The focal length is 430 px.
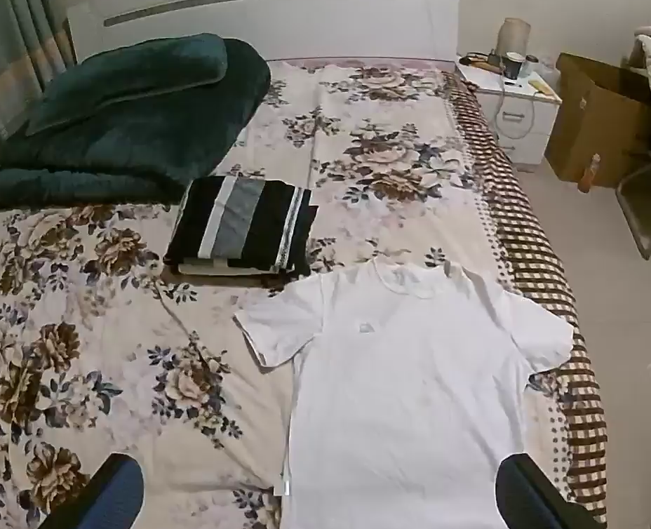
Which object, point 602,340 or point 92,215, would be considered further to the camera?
point 602,340

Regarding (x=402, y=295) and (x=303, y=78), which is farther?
(x=303, y=78)

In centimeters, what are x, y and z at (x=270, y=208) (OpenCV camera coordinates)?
(-11.2, -11.8, 88.7)

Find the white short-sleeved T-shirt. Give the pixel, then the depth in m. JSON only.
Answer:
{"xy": [399, 403], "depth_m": 0.714}

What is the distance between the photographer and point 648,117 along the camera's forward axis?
149.9cm

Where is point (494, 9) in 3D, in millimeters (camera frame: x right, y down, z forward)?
(748, -1182, 1601)

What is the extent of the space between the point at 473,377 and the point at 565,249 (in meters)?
1.244

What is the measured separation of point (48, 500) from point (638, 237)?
7.824 feet

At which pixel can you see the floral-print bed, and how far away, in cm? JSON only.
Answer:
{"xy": [69, 360], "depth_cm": 76.7}

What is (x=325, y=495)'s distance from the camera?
61.3 centimetres

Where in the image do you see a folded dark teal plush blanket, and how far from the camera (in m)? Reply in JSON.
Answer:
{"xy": [132, 122], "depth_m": 1.072}

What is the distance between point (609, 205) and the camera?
188.7cm

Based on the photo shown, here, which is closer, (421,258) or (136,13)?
(421,258)

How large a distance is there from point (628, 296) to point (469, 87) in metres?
1.094

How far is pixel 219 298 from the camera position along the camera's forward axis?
34.19 inches

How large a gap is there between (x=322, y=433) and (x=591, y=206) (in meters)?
1.876

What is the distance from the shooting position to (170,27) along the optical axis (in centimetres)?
160.3

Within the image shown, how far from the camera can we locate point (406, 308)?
2.765 ft

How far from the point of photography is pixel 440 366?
75.8cm

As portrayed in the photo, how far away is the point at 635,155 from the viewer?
1.703 meters
